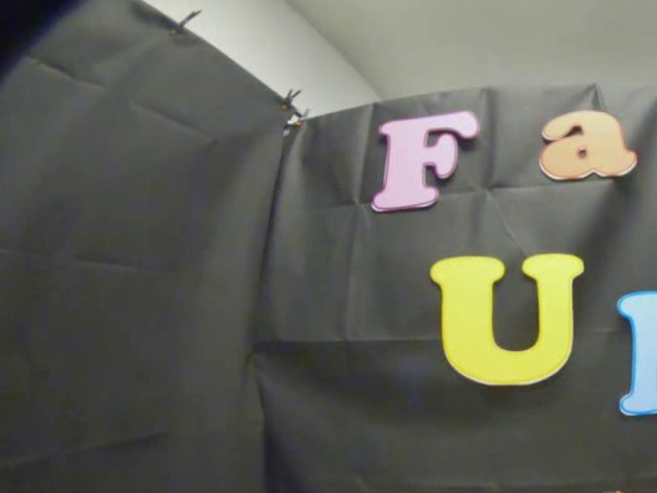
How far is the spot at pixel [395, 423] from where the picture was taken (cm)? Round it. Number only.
86

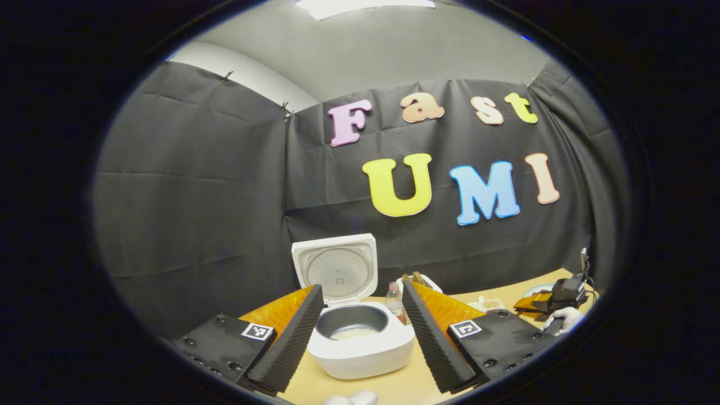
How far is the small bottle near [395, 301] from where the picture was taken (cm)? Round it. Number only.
56

